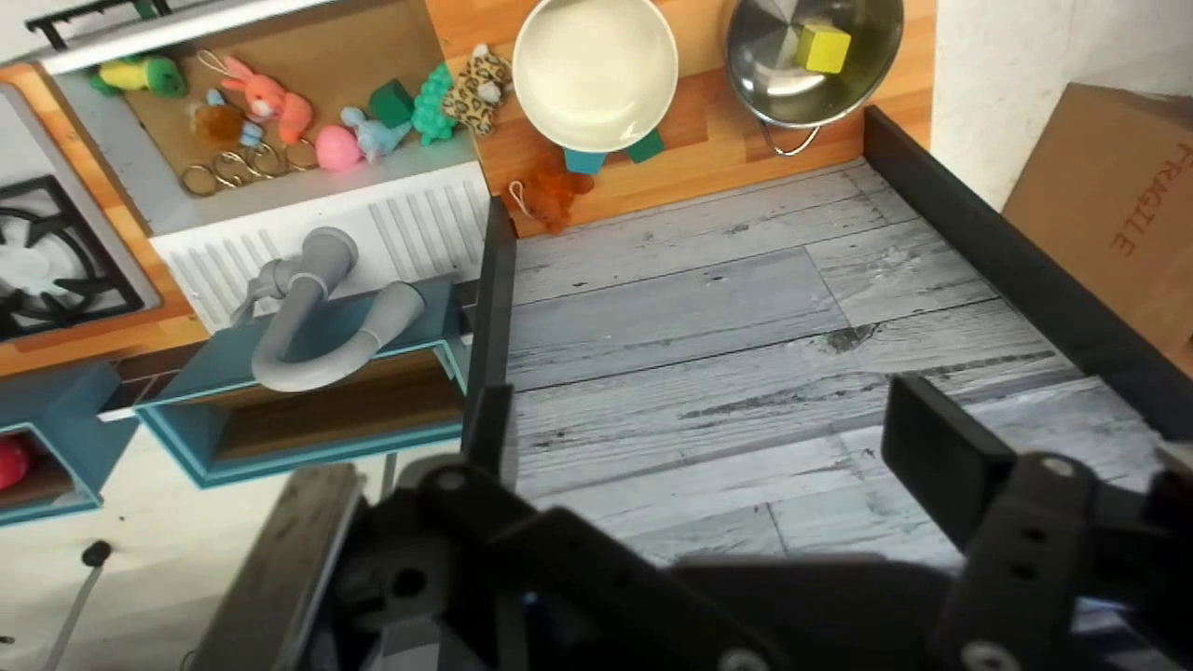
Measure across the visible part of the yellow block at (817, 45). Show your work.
True size ≈ 3.9 cm
Edges: (799, 40), (846, 54)
Size in the image = √((846 − 799)² + (54 − 40)²) = 49 px
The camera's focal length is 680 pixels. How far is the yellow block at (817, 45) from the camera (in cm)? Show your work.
Depth = focal length × true size / size in the image = 680 × 3.9 / 49 = 54.1 cm
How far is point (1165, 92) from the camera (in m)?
1.168
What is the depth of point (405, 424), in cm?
57.2
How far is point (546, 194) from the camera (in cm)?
58.3
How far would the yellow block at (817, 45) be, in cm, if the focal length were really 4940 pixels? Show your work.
Depth = focal length × true size / size in the image = 4940 × 3.9 / 49 = 393.2 cm
